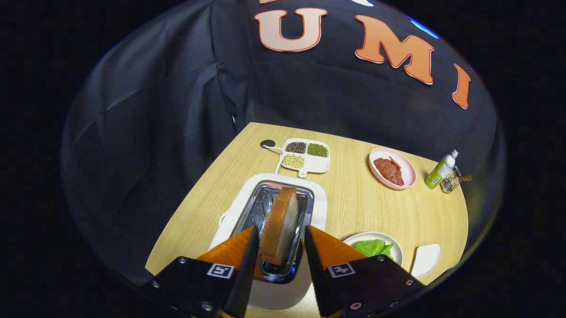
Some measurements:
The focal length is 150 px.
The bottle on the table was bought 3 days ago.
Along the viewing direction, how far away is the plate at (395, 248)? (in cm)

22.2

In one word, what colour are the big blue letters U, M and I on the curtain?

Orange

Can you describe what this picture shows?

A gripper holds a piece of bread over a tray on a wooden table set with food dishes and a bottle, in front of a dark curtain with large orange letters.

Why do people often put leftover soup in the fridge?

Keeping it cold slows the growth of bacteria, so it stays safe to eat for longer.

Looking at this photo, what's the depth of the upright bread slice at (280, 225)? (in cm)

11.3

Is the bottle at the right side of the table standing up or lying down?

The bottle is standing upright.

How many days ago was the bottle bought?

3 days ago

